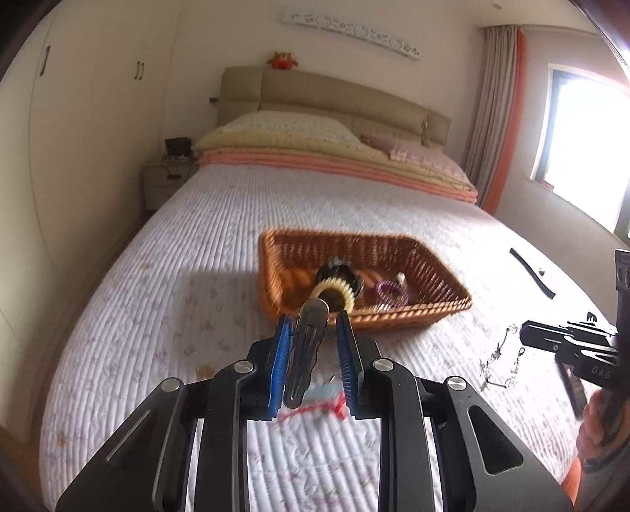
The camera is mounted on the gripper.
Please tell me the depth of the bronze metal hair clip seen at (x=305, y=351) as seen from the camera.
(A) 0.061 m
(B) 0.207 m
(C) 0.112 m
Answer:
C
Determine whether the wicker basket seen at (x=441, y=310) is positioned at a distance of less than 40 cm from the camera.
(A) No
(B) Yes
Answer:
B
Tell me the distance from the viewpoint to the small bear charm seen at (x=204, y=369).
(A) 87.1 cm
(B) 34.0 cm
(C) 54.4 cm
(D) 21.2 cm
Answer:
D
